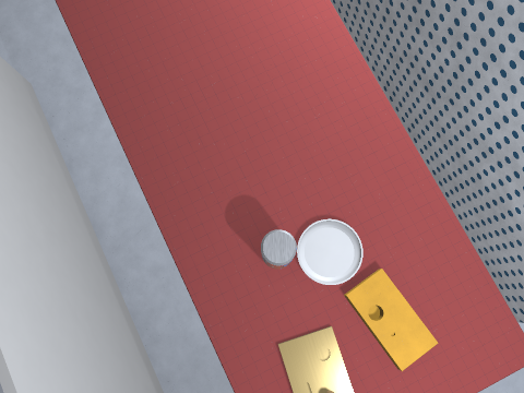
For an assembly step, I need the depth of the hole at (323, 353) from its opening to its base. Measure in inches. 0.2in
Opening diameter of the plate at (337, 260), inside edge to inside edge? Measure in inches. 5.0in
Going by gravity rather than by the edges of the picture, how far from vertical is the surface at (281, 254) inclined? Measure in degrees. 90°
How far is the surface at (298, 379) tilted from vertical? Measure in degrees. 90°
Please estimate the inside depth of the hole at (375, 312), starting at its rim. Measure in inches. 1.2in
